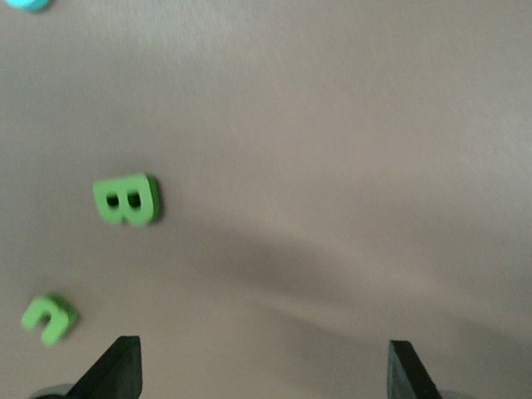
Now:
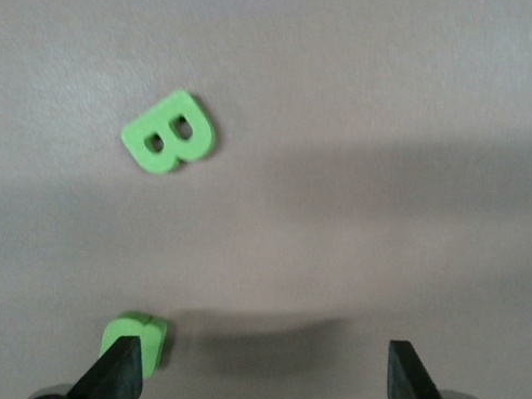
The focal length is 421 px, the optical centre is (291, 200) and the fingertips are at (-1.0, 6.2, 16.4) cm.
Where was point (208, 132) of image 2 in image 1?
[150, 210]
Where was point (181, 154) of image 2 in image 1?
[129, 217]
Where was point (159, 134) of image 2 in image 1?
[118, 196]
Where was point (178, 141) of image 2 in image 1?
[128, 207]
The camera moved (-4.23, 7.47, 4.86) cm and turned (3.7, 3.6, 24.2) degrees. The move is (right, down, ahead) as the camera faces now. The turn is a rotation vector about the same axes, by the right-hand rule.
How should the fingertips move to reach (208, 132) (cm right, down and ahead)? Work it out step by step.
In image 1: (150, 210)
Lens distortion: small
Corrected for the turn = (150, 210) rotated by (-3.7, -3.6, -24.2) degrees = (142, 301)
Disparity in y = 301 - 132 = 169 px
Pixels from centre = 301 - 200 = 101 px
Depth = (focal length × move down - pixels from centre × move ahead) / disparity = (421 × 7.47 - 101 × 4.86) / 169 = (3144.87 - 490.86) / 169 = 2654.01 / 169 = 15.7 cm
Right of the camera = (x - centre x) × depth / focal length = (208 - 291) × 15.7 / 421 = -3.1 cm
Down from the camera = (y - centre y) × depth / focal length = (132 - 200) × 15.7 / 421 = -2.5 cm
From the fingertips = (right, down, depth) - fingertips = (-3.1, -2.5, 15.7) - (-1.0, 6.2, 16.4) = (-2.1, -8.7, -0.7) cm
Between the fingers? no
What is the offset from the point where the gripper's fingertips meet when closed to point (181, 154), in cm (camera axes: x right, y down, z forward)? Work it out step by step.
In image 1: (129, 217)
Lens distortion: small
Corrected for the turn = (129, 217) rotated by (-3.7, -3.6, -24.2) degrees = (125, 317)
Disparity in y = 317 - 154 = 163 px
Pixels from centre = 317 - 200 = 117 px
Depth = (focal length × move down - pixels from centre × move ahead) / disparity = (421 × 7.47 - 117 × 4.86) / 163 = (3144.87 - 568.62) / 163 = 2576.25 / 163 = 15.8 cm
Right of the camera = (x - centre x) × depth / focal length = (181 - 291) × 15.8 / 421 = -4.1 cm
Down from the camera = (y - centre y) × depth / focal length = (154 - 200) × 15.8 / 421 = -1.7 cm
From the fingertips = (right, down, depth) - fingertips = (-4.1, -1.7, 15.8) - (-1.0, 6.2, 16.4) = (-3.1, -7.9, -0.6) cm
Between the fingers? no
